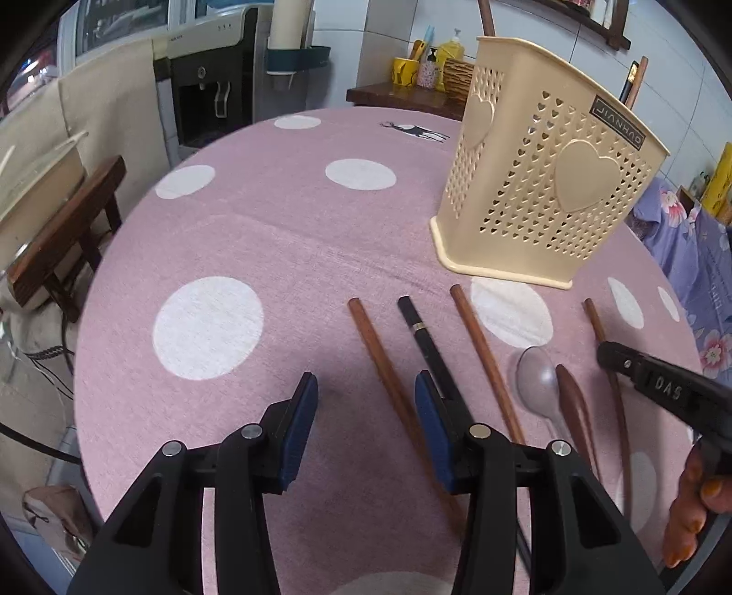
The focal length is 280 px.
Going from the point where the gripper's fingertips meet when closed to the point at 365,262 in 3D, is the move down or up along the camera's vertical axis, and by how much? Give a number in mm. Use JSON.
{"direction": "up", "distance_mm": 64}

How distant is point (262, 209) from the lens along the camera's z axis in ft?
0.664

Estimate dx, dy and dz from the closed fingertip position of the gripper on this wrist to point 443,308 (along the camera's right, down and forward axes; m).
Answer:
(0.047, -0.034, 0.036)

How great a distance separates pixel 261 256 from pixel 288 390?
0.092m

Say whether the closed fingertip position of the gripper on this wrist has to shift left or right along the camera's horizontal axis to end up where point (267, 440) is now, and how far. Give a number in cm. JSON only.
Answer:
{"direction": "left", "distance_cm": 3.0}

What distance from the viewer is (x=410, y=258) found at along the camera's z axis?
0.618ft

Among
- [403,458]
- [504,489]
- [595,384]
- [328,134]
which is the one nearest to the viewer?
[504,489]

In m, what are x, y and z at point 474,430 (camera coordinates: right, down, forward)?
(0.031, 0.036, 0.072)

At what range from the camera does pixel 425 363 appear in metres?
0.143

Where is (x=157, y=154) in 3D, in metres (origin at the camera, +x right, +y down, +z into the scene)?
(-0.638, -0.465, 0.580)

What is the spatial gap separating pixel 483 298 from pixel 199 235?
0.208 m

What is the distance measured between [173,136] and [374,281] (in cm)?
90.4

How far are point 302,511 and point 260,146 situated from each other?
350 millimetres

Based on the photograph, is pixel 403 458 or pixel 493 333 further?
pixel 493 333

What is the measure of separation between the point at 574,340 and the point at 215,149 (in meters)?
0.421

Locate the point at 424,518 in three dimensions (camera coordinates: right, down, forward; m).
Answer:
(0.026, 0.093, 0.096)

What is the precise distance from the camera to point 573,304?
0.189m

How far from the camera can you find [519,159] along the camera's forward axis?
4.51 inches

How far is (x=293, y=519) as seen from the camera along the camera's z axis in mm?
90

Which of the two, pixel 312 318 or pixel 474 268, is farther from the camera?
pixel 474 268

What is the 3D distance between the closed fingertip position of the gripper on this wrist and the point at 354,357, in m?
0.015

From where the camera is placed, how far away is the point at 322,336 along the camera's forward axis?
14.5 cm

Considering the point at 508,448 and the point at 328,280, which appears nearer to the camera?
the point at 508,448

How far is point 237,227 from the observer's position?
0.187m

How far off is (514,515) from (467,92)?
78.2cm

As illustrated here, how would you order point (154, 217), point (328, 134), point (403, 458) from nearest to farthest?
point (403, 458) → point (154, 217) → point (328, 134)

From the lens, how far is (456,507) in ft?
0.326
